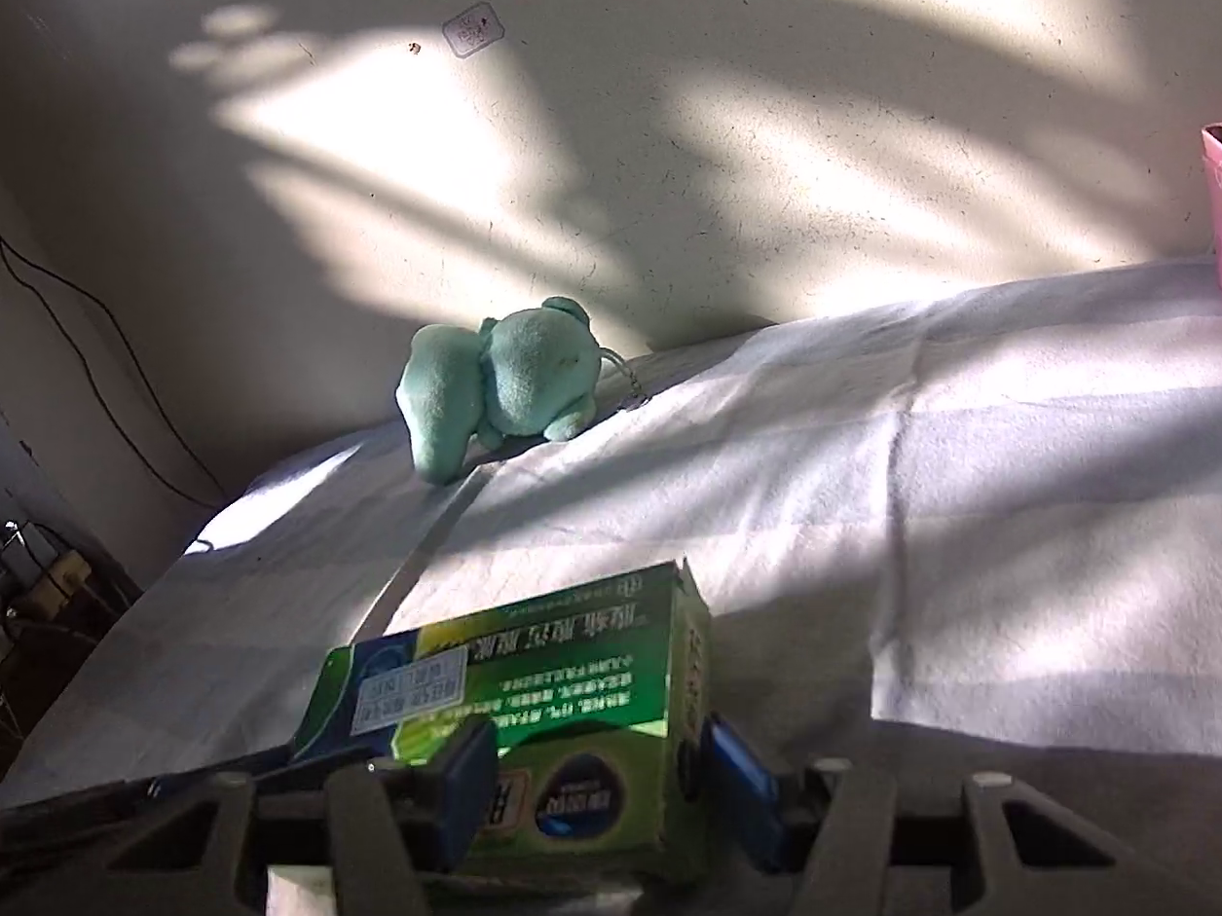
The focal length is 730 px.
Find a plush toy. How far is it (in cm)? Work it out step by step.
Pixel: (517, 377)
Edges: (402, 413), (600, 361)
Size in the image = √((600 − 402)² + (413 − 361)²) = 205 px
Physical size ≈ 10.7 cm
Distance = focal length × physical size ÷ size in the image = 730 × 10.7 ÷ 205 = 38.1 cm
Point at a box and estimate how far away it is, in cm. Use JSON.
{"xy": [592, 679], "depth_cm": 14.7}
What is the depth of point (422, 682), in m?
0.17
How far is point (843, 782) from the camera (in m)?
0.09
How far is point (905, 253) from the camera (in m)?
0.32
